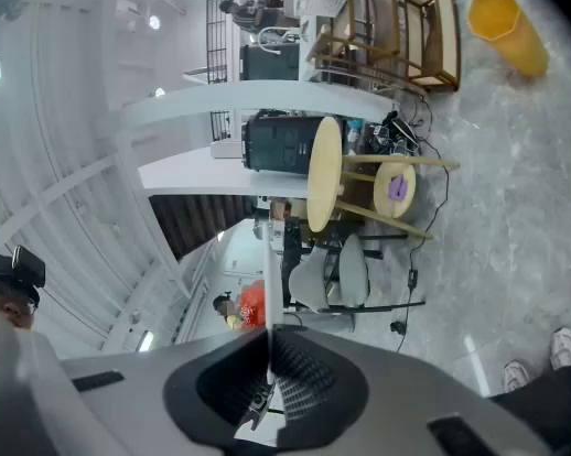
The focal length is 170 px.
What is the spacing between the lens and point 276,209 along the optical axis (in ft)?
7.520

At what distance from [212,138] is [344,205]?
6.755 m

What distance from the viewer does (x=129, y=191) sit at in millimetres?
1375

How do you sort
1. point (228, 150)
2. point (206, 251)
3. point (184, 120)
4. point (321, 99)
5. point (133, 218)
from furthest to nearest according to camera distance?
1. point (184, 120)
2. point (206, 251)
3. point (228, 150)
4. point (133, 218)
5. point (321, 99)

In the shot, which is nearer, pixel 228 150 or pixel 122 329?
pixel 122 329

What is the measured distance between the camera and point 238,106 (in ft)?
3.432

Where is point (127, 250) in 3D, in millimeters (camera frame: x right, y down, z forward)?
(-1962, 250, 1545)

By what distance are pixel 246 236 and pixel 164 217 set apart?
277.4cm

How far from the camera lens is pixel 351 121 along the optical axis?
1159 millimetres

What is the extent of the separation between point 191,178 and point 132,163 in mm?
706

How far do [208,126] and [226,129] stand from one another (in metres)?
0.755

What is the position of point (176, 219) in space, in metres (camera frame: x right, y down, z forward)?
(-1.702, -0.154, 2.316)

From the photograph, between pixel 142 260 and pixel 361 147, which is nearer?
pixel 361 147

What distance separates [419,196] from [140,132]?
24.152 feet

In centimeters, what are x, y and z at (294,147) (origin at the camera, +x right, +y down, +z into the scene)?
(9.7, -77.3, 152.7)

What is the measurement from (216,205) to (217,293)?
6.382ft

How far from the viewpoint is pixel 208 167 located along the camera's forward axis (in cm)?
216.6

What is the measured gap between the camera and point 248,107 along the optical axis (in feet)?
3.465

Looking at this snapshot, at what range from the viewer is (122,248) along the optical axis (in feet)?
4.835

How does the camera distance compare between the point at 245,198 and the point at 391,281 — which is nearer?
the point at 391,281

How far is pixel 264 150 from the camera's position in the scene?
1.554m

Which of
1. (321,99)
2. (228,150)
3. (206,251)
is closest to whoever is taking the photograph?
(321,99)

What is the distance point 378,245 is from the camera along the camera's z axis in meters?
1.353
